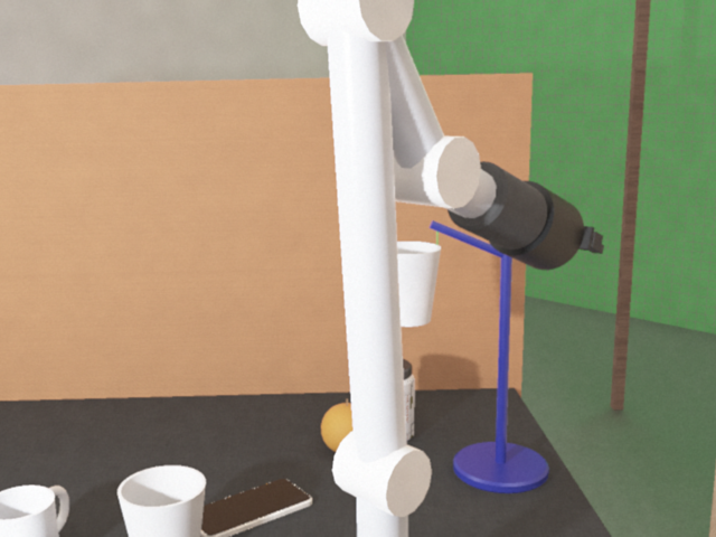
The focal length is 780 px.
Need depth of the mug @ (x=22, y=507) from the camera. A rough figure will do. -> 836 millimetres
Need depth of the phone @ (x=252, y=508) from the camera. A rough figure will do. -> 922 millimetres
Need depth of the cup @ (x=416, y=281) from the camera. A rough figure will do. -> 920 millimetres
Need depth of the surface at (x=54, y=521) from the camera. A rough figure will do. -> 806 millimetres
Need depth of the surface at (x=510, y=452) from the camera. A rough figure will do. -> 1047 millimetres
